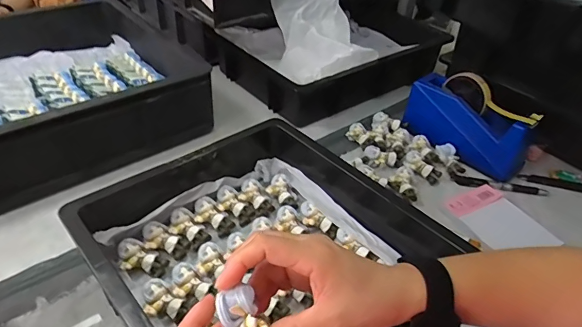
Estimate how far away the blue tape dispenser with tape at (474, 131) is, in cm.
65.6
